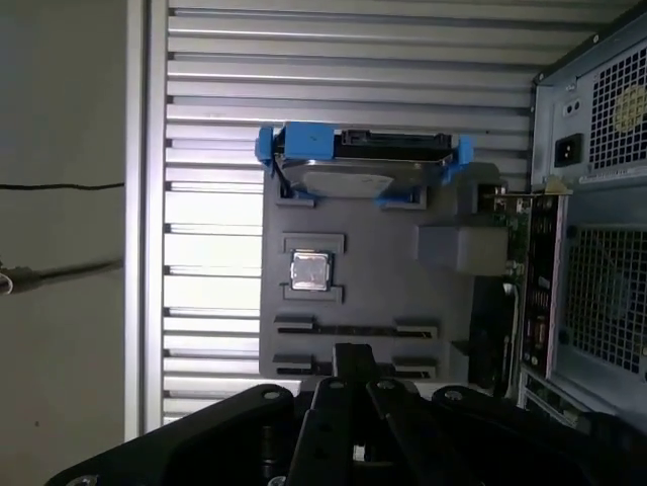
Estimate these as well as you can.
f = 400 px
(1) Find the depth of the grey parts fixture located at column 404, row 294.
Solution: 0.370 m.
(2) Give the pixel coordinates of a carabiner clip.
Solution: Not found.
